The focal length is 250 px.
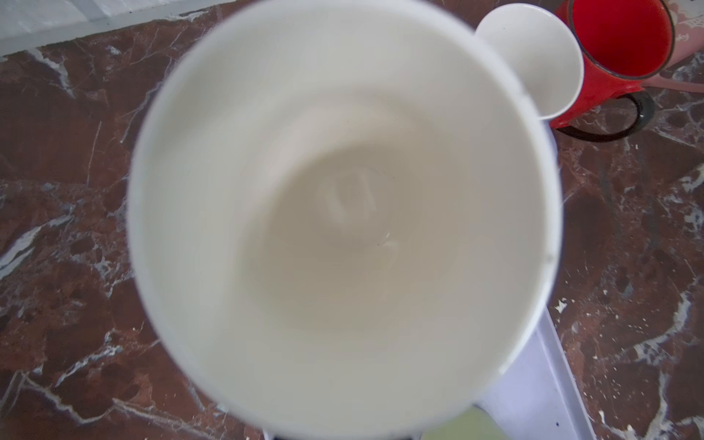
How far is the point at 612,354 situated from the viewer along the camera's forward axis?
24.5 centimetres

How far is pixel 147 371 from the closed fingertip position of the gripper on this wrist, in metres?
0.225

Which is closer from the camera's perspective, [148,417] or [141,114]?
[148,417]

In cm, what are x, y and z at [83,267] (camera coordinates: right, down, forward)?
(-24.0, 4.1, 22.1)

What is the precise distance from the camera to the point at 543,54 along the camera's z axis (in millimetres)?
199

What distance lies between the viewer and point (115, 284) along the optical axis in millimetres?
221

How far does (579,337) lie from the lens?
245mm

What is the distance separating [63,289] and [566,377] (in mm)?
459

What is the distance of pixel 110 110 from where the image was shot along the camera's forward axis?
242mm

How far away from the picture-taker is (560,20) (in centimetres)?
19.8

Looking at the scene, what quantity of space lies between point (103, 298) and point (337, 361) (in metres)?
0.266

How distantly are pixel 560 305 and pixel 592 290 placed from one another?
39mm

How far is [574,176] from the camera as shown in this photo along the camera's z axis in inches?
10.56

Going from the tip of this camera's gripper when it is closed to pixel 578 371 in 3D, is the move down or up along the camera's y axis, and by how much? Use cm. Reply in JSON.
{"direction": "down", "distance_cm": 8.8}

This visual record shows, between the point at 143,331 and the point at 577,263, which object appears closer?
the point at 143,331

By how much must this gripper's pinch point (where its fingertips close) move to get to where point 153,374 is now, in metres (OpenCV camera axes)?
(-0.171, 0.075, 0.120)

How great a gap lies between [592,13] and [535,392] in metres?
0.319

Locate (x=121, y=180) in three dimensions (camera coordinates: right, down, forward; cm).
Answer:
(-21.7, -3.4, 23.4)

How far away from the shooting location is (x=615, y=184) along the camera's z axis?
270mm

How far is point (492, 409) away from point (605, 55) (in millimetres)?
324

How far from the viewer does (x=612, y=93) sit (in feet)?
0.660

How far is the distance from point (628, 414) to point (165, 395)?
0.430m

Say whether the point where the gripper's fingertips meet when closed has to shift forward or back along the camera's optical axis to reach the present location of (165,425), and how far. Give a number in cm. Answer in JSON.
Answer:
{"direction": "forward", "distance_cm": 11.6}

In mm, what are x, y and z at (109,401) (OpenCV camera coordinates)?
(-205, 145, 209)

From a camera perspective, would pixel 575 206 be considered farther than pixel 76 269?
Yes
